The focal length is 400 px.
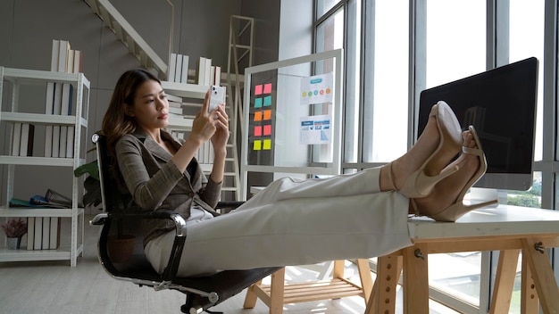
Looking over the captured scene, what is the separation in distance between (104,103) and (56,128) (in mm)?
2926

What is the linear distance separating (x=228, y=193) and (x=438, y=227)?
5.18m

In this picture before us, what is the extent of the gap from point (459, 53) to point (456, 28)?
0.17 metres

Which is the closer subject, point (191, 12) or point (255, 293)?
point (255, 293)

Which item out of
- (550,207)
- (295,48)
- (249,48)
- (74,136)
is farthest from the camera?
(249,48)

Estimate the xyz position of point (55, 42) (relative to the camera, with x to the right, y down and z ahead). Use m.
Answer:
(-1.73, -0.89, 3.11)

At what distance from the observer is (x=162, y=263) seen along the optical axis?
122 cm

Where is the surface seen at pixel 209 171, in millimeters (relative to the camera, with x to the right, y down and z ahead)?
(-745, 157, 4270)

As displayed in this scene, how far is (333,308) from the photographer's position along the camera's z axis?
7.41 ft

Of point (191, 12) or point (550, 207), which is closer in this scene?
point (550, 207)

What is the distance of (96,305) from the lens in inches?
84.9

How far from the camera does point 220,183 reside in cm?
166

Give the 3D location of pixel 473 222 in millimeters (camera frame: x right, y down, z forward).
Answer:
(427, 144, 884)

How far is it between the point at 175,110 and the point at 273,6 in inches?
67.0

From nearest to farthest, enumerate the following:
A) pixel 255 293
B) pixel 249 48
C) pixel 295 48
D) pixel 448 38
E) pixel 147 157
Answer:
pixel 147 157 → pixel 255 293 → pixel 448 38 → pixel 295 48 → pixel 249 48

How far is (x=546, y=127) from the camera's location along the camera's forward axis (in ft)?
5.88

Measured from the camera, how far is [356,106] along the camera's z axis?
3.62 metres

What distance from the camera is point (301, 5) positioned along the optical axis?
4.39 metres

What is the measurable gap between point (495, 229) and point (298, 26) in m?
3.85

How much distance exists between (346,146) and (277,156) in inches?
30.9

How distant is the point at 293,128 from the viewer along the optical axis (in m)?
3.22

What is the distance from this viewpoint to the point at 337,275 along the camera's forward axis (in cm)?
238

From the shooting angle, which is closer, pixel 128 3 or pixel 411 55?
pixel 411 55
